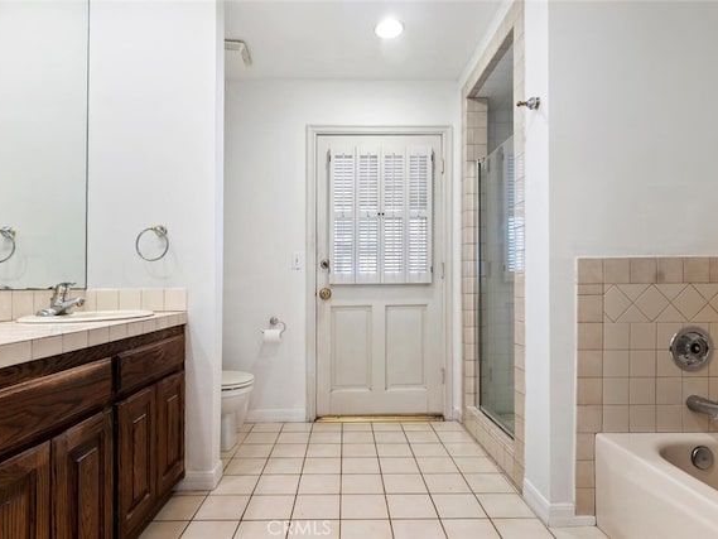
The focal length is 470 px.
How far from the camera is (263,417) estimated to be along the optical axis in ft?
10.4

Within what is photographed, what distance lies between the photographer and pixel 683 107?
1.81 metres

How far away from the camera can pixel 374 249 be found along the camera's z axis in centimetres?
323

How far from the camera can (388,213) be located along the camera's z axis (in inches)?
127

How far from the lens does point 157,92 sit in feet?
7.13

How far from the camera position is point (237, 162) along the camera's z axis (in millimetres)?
3196

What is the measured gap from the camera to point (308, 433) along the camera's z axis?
2948 mm

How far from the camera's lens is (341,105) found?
10.6 feet

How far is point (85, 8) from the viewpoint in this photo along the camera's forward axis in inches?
83.7

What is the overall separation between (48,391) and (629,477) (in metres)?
1.79

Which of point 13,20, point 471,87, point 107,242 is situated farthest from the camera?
point 471,87

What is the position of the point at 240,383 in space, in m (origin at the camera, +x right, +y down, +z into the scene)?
(-0.65, 0.62, 2.58)

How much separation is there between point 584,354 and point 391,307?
161 centimetres

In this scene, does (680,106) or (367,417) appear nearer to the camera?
(680,106)

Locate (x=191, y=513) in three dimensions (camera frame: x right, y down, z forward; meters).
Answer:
(-0.69, 1.00, 1.93)

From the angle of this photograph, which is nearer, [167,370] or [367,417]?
[167,370]

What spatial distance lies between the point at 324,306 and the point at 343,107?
1370 mm

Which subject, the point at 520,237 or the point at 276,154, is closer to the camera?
the point at 520,237

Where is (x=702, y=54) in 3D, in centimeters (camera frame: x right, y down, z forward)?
(134, -84, 182)

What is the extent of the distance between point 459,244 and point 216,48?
6.13ft

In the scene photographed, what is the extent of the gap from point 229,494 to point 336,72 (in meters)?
2.58

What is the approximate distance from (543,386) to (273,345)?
1870 millimetres

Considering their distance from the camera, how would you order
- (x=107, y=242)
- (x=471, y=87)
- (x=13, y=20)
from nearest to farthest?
(x=13, y=20) → (x=107, y=242) → (x=471, y=87)
